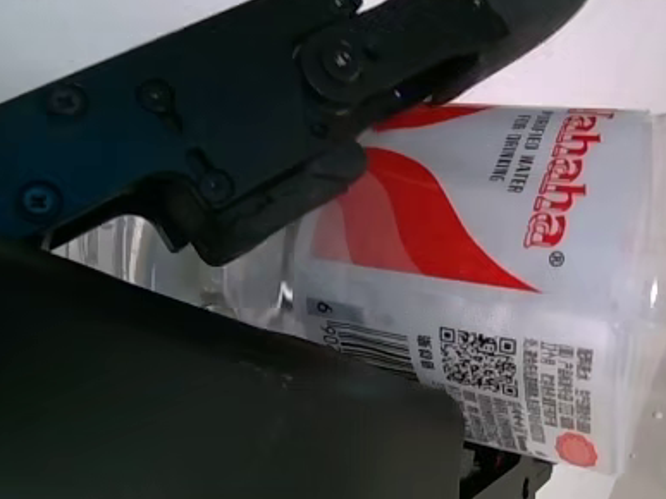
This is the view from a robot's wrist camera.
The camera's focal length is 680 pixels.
Please estimate how far point (x=587, y=307) lies from the label at (x=542, y=245). (in mm)
9
I'd like the distance from the camera to the label at (x=542, y=245). (in mm)
81
Taking 510 millimetres as the threshold, is point (x=615, y=45) beyond it from the camera? (yes/no)
no
Find the real distance, not the image one, between point (x=427, y=231) and point (x=394, y=190). (in mm)
8
Estimate how far from the lens point (x=427, y=231) is. (in mm)
89
what's the gap in depth from point (x=28, y=202) to point (x=394, y=190)
(in mm)
24
If I drew a straight line from point (x=544, y=190) to point (x=487, y=166), how long would it be? (in mm)
9
So how far is point (x=28, y=202) from point (x=615, y=45)? (in mm)
397
